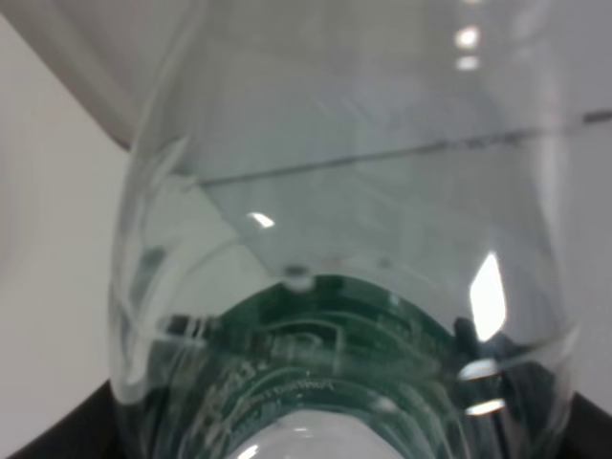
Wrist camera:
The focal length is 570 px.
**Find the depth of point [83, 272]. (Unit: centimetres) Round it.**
23 cm

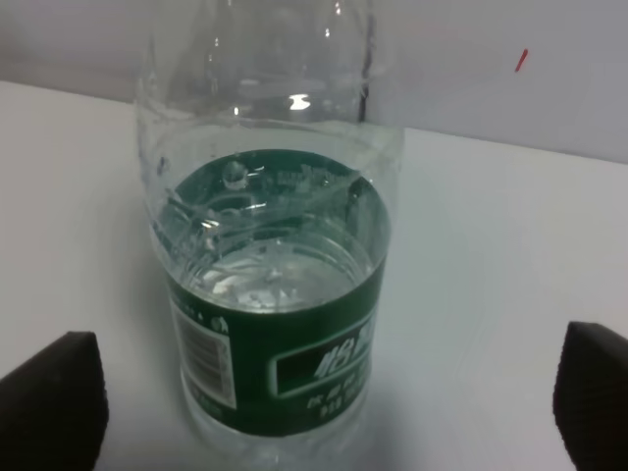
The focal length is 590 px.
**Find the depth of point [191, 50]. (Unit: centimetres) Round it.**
33 cm

